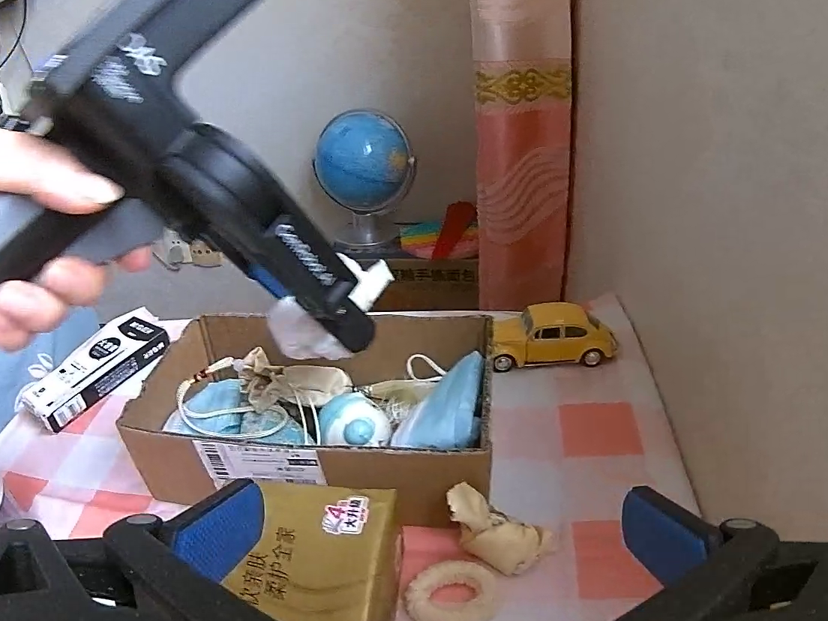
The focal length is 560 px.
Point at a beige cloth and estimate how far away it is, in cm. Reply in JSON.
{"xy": [511, 546], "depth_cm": 27.8}
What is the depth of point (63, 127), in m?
0.13
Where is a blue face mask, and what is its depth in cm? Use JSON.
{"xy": [445, 421], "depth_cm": 32.8}
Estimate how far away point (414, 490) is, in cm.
29.9
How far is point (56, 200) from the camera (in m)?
0.14
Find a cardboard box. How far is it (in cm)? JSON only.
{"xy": [183, 468], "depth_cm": 30.8}
